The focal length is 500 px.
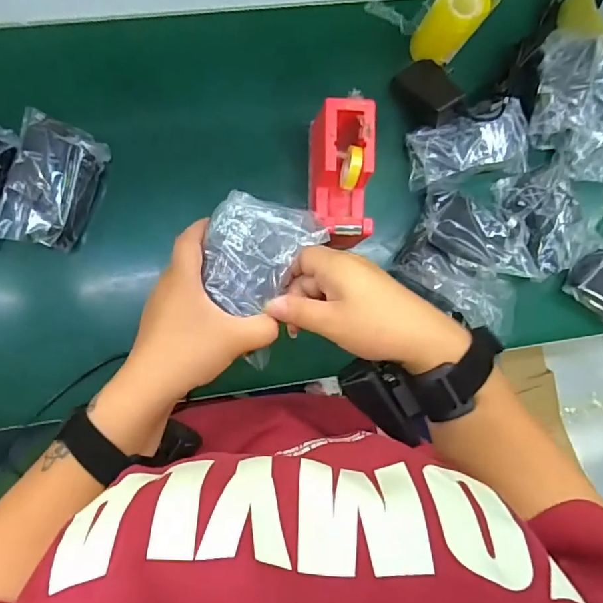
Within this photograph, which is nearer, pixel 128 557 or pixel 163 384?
pixel 128 557

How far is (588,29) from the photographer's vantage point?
1.832 feet

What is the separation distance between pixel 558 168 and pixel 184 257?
42.0 cm

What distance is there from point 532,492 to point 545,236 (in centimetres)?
32.8

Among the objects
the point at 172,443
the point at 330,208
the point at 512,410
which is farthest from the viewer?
the point at 330,208

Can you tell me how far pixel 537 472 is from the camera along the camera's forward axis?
0.993 feet

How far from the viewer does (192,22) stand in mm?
570

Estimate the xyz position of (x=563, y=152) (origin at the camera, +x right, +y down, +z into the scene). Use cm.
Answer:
(28.4, -16.1, 55.9)

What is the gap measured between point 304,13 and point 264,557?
1.827 feet

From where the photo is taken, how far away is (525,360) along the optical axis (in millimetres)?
881

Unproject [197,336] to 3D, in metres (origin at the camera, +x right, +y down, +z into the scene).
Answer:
(-0.067, 0.023, 0.319)

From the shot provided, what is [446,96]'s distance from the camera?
515mm

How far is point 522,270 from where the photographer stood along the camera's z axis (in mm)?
521

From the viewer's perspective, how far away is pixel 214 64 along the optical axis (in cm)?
59.5

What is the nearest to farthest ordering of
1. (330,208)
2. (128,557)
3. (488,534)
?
(128,557), (488,534), (330,208)

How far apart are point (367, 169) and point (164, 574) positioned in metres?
0.385

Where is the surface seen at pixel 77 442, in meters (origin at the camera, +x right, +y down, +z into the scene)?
(-0.135, 0.085, 0.295)

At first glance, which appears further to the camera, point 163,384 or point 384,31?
point 384,31

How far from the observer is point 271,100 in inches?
24.09

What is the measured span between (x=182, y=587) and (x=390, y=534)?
88 mm

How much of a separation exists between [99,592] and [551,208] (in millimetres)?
538

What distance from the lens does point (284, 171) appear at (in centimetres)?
64.6

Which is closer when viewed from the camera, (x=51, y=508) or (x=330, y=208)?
(x=51, y=508)
